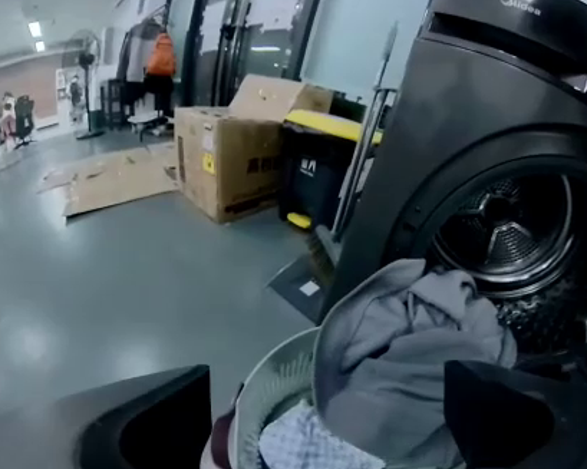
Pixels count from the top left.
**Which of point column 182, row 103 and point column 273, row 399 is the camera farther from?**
Point column 182, row 103

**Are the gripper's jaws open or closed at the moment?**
Open.

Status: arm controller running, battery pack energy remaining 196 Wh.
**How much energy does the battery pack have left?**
196 Wh

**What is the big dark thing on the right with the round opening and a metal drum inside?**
It is a front-loading laundry machine, a washer or dryer.

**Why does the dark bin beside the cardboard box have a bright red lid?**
Its lid is yellow, not red.

